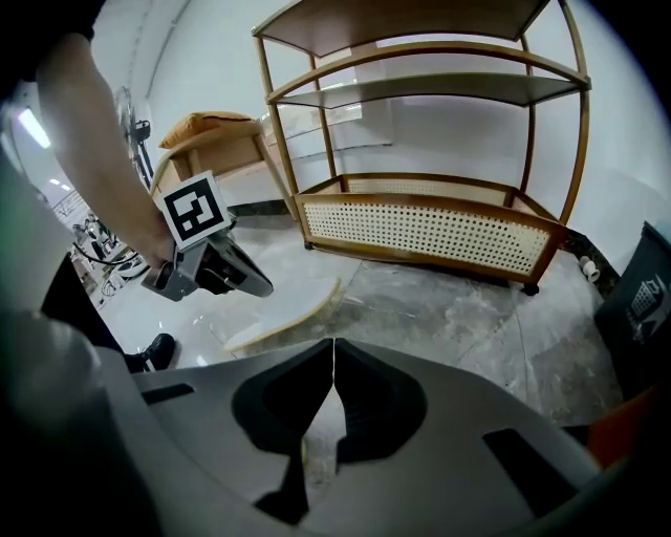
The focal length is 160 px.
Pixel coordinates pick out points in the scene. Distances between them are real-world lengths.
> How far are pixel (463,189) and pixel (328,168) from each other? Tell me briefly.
About 51.7 centimeters.
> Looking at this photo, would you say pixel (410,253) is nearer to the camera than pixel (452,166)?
Yep
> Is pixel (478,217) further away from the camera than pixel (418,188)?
Nope
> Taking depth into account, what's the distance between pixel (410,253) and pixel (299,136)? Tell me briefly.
About 64.0 centimeters apart.
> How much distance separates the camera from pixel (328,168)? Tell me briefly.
61.0 centimeters.
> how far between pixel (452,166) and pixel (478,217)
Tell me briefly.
~32.2 centimeters
